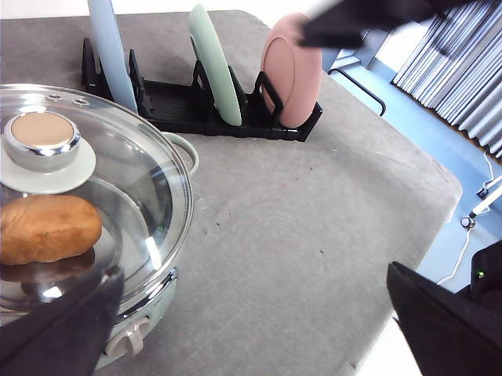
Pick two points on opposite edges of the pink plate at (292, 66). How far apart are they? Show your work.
Real span ≈ 17.4 cm
Edges: (277, 21), (310, 114)
Span in pixels = √((310 - 277)² + (114 - 21)²) = 99 px
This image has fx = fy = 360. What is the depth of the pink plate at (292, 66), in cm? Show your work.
Depth = focal length × real span / span in pixels = 360 × 17.4 / 99 = 63.3 cm
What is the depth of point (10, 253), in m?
0.306
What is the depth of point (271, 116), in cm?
68.6
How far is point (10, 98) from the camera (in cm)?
33.2
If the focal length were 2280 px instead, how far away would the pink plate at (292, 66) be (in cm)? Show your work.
Depth = focal length × real span / span in pixels = 2280 × 17.4 / 99 = 400.7 cm
